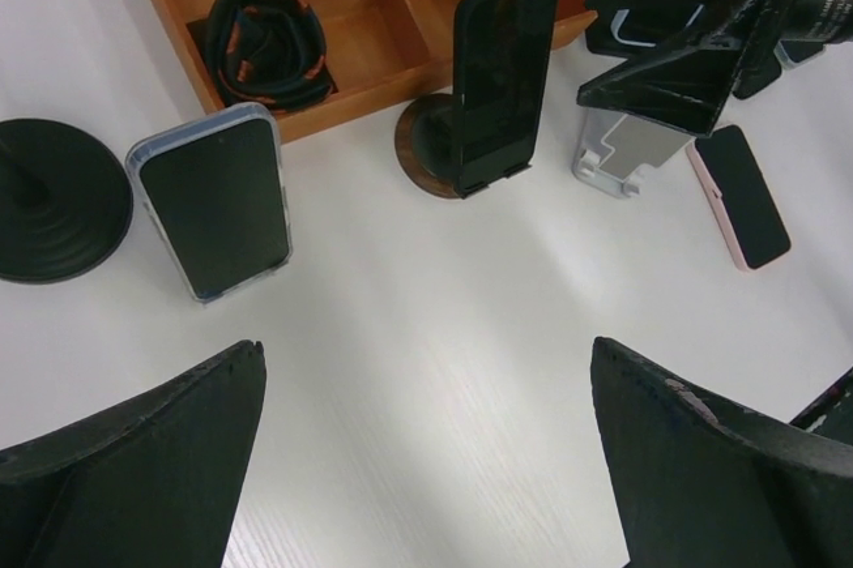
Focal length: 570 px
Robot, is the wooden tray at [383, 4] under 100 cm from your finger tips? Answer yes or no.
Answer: yes
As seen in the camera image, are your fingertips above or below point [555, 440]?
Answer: above
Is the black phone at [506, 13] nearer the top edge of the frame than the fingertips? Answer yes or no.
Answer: yes
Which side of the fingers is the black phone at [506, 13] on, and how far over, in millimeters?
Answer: right 48 mm
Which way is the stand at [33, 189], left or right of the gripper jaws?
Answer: left
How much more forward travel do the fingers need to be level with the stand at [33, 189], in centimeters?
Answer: approximately 18.9 cm
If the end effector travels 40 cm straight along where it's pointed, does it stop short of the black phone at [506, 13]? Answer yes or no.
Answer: no
